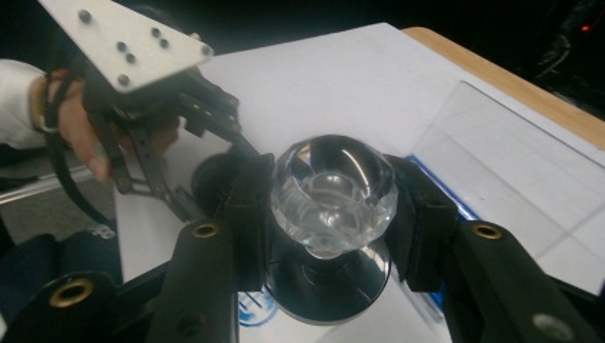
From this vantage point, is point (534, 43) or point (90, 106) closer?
point (90, 106)

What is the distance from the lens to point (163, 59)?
0.187 meters

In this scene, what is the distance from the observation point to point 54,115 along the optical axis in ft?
0.787

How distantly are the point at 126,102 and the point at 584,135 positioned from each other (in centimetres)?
51.7

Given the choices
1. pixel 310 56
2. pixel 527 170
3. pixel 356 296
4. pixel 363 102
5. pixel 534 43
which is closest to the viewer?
pixel 356 296

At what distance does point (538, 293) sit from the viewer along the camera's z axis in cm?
5.2

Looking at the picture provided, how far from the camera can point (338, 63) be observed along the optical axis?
0.478 meters

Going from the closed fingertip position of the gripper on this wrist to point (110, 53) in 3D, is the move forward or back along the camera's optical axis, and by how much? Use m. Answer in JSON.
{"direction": "forward", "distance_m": 0.063}

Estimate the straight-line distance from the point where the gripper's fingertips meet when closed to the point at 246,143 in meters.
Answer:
0.145

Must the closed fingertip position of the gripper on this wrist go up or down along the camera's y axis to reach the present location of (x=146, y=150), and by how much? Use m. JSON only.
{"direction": "up", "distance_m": 0.021}

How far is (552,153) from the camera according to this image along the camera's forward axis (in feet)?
0.739

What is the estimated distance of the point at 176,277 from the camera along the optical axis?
0.187 feet

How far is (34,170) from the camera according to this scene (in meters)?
1.208

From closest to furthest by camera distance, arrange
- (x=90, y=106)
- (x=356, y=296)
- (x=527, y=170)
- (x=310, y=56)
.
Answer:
(x=356, y=296) → (x=90, y=106) → (x=527, y=170) → (x=310, y=56)

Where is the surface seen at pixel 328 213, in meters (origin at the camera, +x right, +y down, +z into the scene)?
(0.007, 0.011, 0.079)

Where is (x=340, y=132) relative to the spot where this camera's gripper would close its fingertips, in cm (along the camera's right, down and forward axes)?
(3.6, -5.2, 25.1)

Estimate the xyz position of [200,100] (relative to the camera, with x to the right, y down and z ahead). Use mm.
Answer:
(-79, -55, 243)

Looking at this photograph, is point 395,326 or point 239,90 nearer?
point 395,326

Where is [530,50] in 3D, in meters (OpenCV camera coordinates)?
(1.077, -0.568, 1.452)

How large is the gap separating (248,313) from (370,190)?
0.577 feet

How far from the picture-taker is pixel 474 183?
1.022 ft

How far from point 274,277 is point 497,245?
0.060 meters

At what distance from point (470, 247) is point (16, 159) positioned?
1.673m

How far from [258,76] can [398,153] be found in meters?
0.230

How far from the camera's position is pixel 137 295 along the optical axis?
0.207 feet

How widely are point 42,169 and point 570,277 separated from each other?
1.574 metres

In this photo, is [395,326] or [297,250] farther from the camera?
[395,326]
